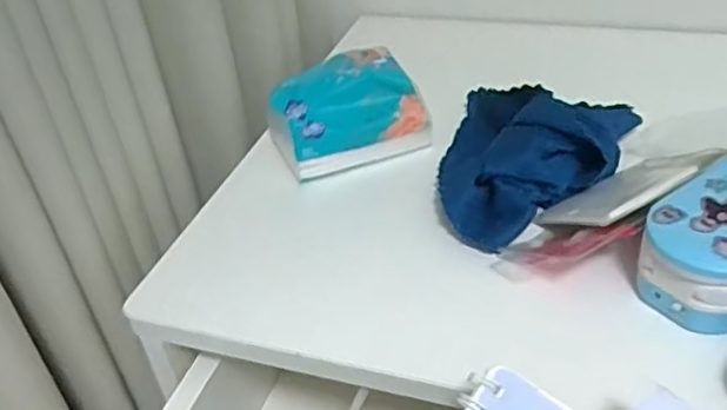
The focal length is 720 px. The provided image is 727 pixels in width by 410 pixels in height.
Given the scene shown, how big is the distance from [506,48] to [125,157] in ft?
1.81

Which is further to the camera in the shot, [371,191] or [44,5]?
[371,191]

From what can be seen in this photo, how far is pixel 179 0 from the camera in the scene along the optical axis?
60.1 cm

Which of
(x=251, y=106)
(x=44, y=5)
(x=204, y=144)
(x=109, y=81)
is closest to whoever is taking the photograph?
(x=44, y=5)

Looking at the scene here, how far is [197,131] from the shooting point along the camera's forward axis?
648mm

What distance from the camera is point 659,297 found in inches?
17.04

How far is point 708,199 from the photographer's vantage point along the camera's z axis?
43.5cm

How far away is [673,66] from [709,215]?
0.61 metres

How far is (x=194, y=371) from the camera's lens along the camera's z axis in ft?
1.63

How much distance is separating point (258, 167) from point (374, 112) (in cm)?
10.7

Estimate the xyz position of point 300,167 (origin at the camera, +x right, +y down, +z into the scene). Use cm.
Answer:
(-5.0, -3.0, 57.3)

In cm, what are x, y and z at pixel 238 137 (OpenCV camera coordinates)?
(-12.2, -6.6, 70.2)

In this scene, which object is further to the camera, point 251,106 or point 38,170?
point 251,106

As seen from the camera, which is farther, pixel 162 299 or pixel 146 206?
pixel 146 206

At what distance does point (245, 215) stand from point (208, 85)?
15.5 centimetres

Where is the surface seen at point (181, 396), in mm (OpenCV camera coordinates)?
(-121, 127, 478)

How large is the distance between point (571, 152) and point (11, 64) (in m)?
0.38

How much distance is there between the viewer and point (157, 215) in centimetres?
60.6

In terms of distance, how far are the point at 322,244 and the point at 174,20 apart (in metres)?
0.23

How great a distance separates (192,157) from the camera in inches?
25.32

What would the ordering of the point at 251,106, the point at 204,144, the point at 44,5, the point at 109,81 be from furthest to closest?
the point at 251,106 > the point at 204,144 > the point at 109,81 > the point at 44,5

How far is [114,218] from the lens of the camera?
0.56 m

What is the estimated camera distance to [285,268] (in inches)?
21.46
